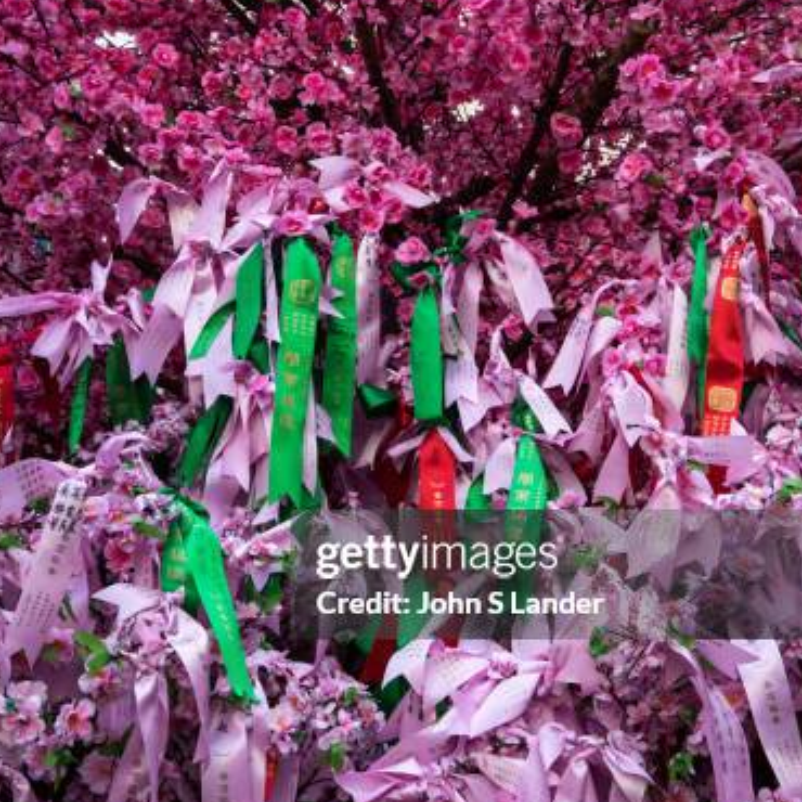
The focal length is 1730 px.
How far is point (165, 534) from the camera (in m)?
1.475
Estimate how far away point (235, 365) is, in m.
1.597
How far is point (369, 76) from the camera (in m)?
2.002
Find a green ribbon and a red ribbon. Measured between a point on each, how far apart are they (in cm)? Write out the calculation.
Green ribbon: at (293, 371), depth: about 158.1 cm
Red ribbon: at (725, 356), depth: about 163.9 cm
Gap across the image: about 40.5 cm
Depth gap = 163.9 - 158.1 = 5.8 cm
Straight-line distance = sqrt(gap across the image^2 + depth gap^2) = sqrt(40.5^2 + 5.8^2) = 40.9 cm
